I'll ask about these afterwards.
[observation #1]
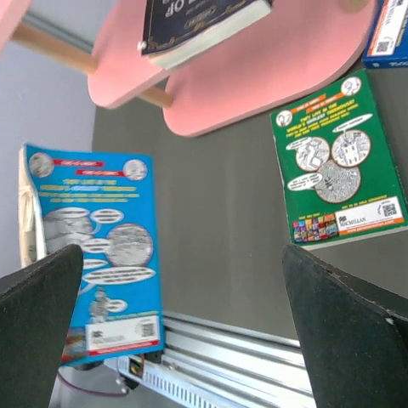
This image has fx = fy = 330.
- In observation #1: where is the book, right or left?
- Right.
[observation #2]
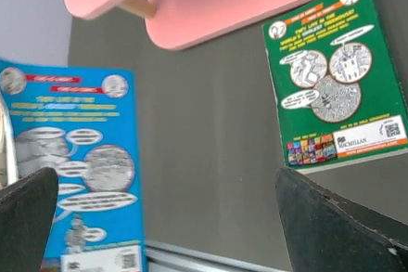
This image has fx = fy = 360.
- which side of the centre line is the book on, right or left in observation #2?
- Right.
